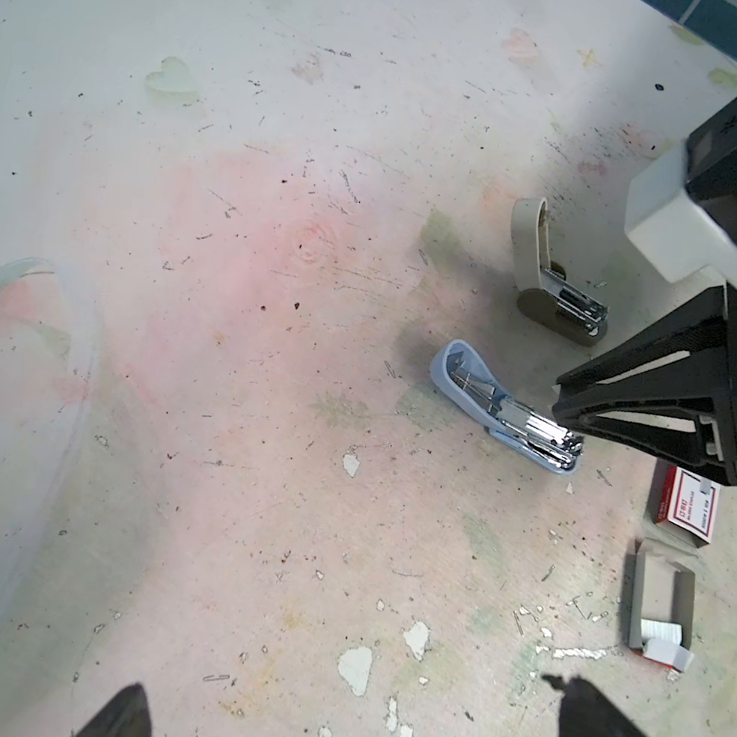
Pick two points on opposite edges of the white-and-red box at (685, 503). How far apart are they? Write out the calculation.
Physical size ≈ 3.6 cm
Endpoints: (661, 497), (715, 511)
Size in pixels = √((715 − 661)² + (511 − 497)²) = 56 px
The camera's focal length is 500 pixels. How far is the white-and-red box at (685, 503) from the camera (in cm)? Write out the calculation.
Distance = focal length × physical size ÷ size in pixels = 500 × 3.6 ÷ 56 = 32.1 cm
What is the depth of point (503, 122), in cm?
40.4
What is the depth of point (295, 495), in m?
0.281
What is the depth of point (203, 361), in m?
0.297
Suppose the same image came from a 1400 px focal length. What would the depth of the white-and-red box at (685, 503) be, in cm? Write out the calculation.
Distance = focal length × physical size ÷ size in pixels = 1400 × 3.6 ÷ 56 = 90.0 cm
